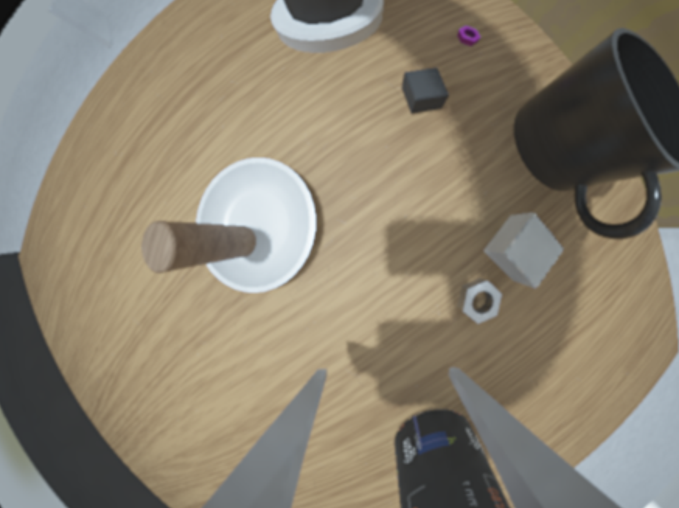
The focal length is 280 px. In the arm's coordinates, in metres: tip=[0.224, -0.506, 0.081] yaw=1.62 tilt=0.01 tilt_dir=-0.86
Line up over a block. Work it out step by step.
Block: pixel (424, 90)
Spot straight below the gripper: (384, 337)
Gap right in the picture ≈ 0.023 m
Gap up in the picture ≈ 0.164 m
Picture right, in the arm's axes = (cos(yaw), sin(yaw)) = (cos(1.62), sin(1.62)) = (-0.049, 0.999)
Picture up, in the arm's axes = (-sin(yaw), cos(yaw)) = (-0.999, -0.049)
Move = gap right × picture right + gap up × picture up = 0.023 × (-0.049, 0.999) + 0.164 × (-0.999, -0.049) = (-0.165, 0.015) m
New position = tip + move = (0.224, -0.506) + (-0.165, 0.015) = (0.059, -0.491) m
Distance to move = √((-0.165)² + 0.015²) = 0.166 m
Lined up already (within 0.02 m)? 0.166 ≥ 0.02, so no
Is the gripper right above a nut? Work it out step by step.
Nut: pixel (488, 305)
Spot straight below the gripper: (384, 337)
Gap right in the picture ≈ 0.072 m
Gap up in the picture ≈ 0.024 m
Picture right, in the arm's axes = (cos(yaw), sin(yaw)) = (cos(1.62), sin(1.62)) = (-0.049, 0.999)
Picture up, in the arm's axes = (-sin(yaw), cos(yaw)) = (-0.999, -0.049)
Move = gap right × picture right + gap up × picture up = 0.072 × (-0.049, 0.999) + 0.024 × (-0.999, -0.049) = (-0.028, 0.071) m
New position = tip + move = (0.224, -0.506) + (-0.028, 0.071) = (0.196, -0.435) m
Distance to move = √((-0.028)² + 0.071²) = 0.076 m
Lined up (within 0.02 m)? 0.076 ≥ 0.02, so no
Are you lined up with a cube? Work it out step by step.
Cube: pixel (524, 249)
Spot straight below the gripper: (384, 337)
Gap right in the picture ≈ 0.082 m
Gap up in the picture ≈ 0.065 m
Picture right, in the arm's axes = (cos(yaw), sin(yaw)) = (cos(1.62), sin(1.62)) = (-0.049, 0.999)
Picture up, in the arm's axes = (-sin(yaw), cos(yaw)) = (-0.999, -0.049)
Move = gap right × picture right + gap up × picture up = 0.082 × (-0.049, 0.999) + 0.065 × (-0.999, -0.049) = (-0.069, 0.079) m
New position = tip + move = (0.224, -0.506) + (-0.069, 0.079) = (0.155, -0.427) m
Distance to move = √((-0.069)² + 0.079²) = 0.105 m
Lined up (within 0.02 m)? 0.105 ≥ 0.02, so no
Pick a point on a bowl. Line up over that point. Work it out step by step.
Bowl: pixel (268, 215)
Spot straight below the gripper: (384, 337)
Gap right in the picture ≈ -0.080 m
Gap up in the picture ≈ 0.085 m
Picture right, in the arm's axes = (cos(yaw), sin(yaw)) = (cos(1.62), sin(1.62)) = (-0.049, 0.999)
Picture up, in the arm's axes = (-sin(yaw), cos(yaw)) = (-0.999, -0.049)
Move = gap right × picture right + gap up × picture up = -0.080 × (-0.049, 0.999) + 0.085 × (-0.999, -0.049) = (-0.081, -0.084) m
New position = tip + move = (0.224, -0.506) + (-0.081, -0.084) = (0.143, -0.590) m
Distance to move = √((-0.081)² + (-0.084)²) = 0.117 m
Lined up already (within 0.02 m)? 0.117 ≥ 0.02, so no
